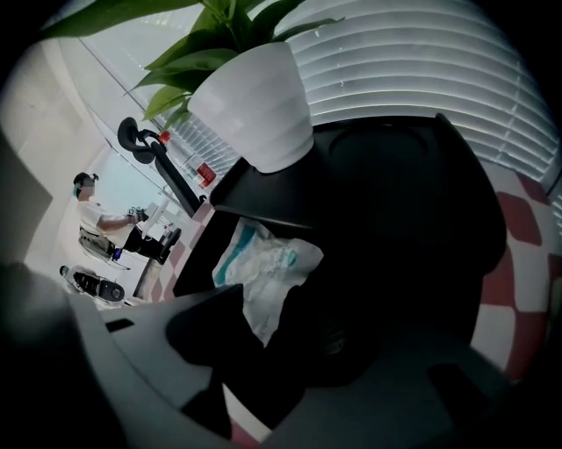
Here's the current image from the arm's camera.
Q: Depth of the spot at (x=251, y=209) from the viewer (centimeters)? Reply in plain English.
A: The spot at (x=251, y=209) sits 12.5 cm from the camera.
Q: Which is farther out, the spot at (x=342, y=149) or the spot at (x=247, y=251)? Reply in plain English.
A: For the spot at (x=342, y=149) versus the spot at (x=247, y=251), the deeper object is the spot at (x=247, y=251).
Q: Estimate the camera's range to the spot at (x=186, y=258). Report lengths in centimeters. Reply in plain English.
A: In this image, the depth of the spot at (x=186, y=258) is roughly 27.3 cm.
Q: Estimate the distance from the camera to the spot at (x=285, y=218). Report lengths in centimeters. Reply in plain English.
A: Seen from the camera, the spot at (x=285, y=218) lies at a depth of 9.7 cm.
